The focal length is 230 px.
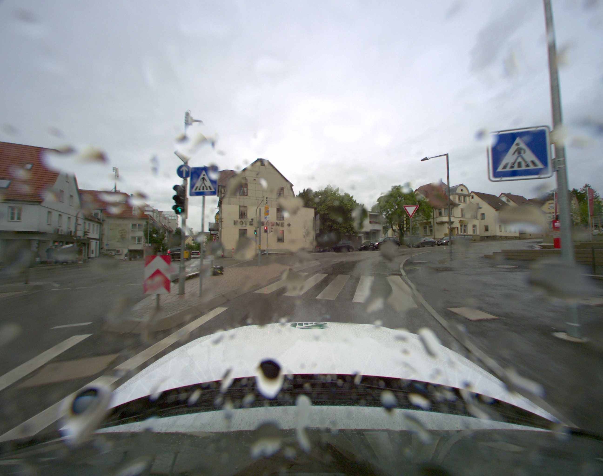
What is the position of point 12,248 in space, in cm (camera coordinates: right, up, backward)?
(-3001, -122, -2312)

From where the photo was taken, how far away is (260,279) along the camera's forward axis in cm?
831

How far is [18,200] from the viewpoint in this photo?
20.0m

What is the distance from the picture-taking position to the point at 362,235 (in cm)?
4432

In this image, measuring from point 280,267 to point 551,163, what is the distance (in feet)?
32.7

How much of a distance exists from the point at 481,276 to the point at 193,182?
962 cm

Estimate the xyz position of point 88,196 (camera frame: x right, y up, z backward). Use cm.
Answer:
(-4359, 803, -4527)

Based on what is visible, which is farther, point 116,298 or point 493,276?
point 493,276

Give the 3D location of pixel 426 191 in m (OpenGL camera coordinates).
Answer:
(28.18, 10.54, -52.79)

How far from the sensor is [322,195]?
1416 inches

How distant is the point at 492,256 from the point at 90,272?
16924mm

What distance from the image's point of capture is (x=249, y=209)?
29.9 metres

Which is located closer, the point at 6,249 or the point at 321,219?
the point at 6,249

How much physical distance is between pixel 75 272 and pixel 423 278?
30.5 feet

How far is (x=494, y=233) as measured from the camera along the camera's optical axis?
53.3 m

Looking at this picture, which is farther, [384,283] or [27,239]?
[27,239]

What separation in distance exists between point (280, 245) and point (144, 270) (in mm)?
26863

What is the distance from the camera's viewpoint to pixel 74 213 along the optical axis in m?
27.7

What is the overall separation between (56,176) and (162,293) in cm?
3065

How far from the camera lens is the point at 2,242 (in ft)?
64.7

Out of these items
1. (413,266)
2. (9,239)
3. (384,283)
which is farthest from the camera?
(9,239)

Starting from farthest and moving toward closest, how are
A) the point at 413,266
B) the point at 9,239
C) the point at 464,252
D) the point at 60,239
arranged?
the point at 60,239, the point at 9,239, the point at 464,252, the point at 413,266

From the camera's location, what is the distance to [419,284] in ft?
23.7
